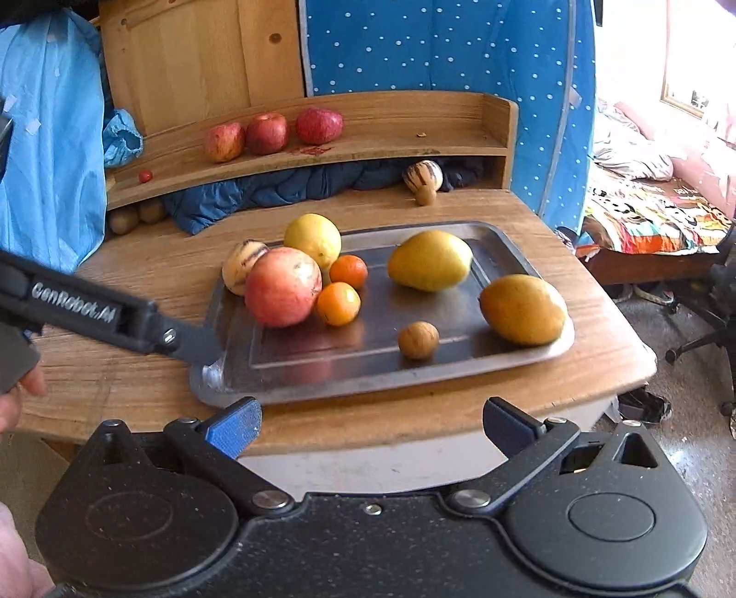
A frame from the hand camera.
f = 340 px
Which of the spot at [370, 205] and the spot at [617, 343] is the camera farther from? spot at [370, 205]
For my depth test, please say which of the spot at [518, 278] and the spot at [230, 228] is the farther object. spot at [230, 228]
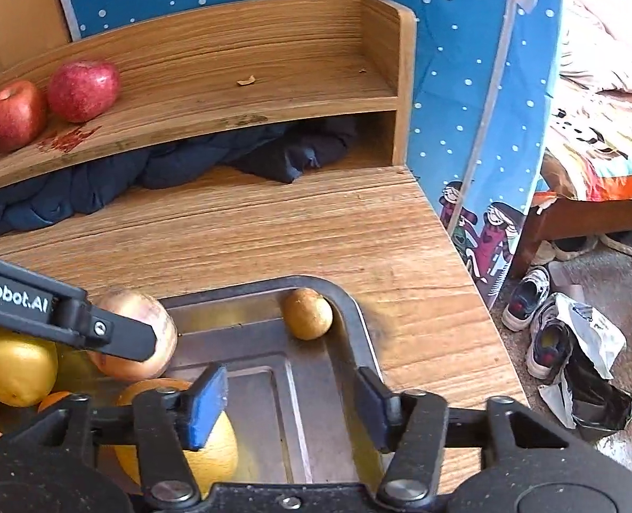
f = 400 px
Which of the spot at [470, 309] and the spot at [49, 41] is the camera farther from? spot at [49, 41]
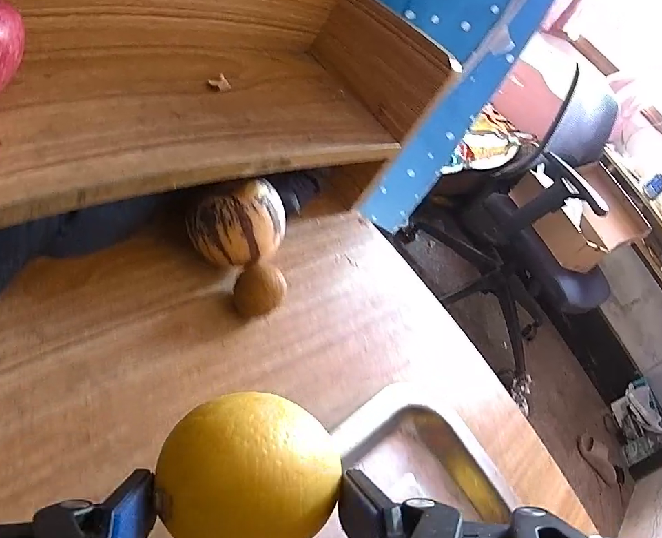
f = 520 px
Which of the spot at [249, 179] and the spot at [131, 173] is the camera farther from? spot at [249, 179]
